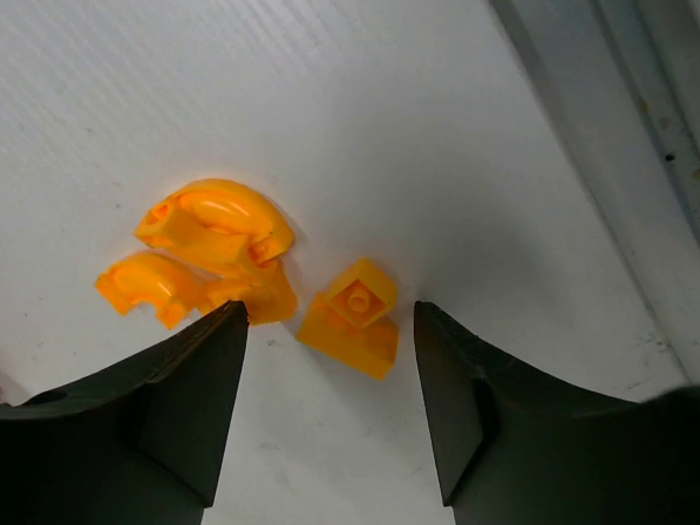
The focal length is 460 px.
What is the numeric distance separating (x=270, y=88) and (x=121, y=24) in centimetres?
4.3

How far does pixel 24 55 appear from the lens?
5.15 inches

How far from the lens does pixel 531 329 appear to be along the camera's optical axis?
144mm

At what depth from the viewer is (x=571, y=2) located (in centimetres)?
9.9

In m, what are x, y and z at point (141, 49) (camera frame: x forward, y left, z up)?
(0.123, 0.057, 0.058)

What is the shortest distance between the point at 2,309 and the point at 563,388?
218 millimetres

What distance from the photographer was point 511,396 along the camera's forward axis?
2.83 inches

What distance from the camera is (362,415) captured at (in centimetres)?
18.1

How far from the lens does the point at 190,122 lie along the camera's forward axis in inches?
5.16

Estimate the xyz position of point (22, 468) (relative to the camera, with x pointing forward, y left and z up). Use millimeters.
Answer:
(52, 38, -24)

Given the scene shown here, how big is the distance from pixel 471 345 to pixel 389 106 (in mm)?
63

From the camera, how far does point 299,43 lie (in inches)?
4.50

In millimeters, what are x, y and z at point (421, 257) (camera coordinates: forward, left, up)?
(139, -21, 2)

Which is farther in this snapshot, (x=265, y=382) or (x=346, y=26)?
(x=265, y=382)

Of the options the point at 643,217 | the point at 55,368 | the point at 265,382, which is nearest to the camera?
the point at 643,217

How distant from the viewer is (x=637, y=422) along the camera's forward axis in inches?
1.57

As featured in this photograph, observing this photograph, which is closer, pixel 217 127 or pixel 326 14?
pixel 326 14

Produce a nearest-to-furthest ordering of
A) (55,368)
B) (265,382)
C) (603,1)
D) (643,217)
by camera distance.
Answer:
(603,1) → (643,217) → (265,382) → (55,368)

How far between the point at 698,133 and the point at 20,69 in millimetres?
183

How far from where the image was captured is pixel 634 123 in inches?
4.28

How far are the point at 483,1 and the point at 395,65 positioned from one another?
0.023m
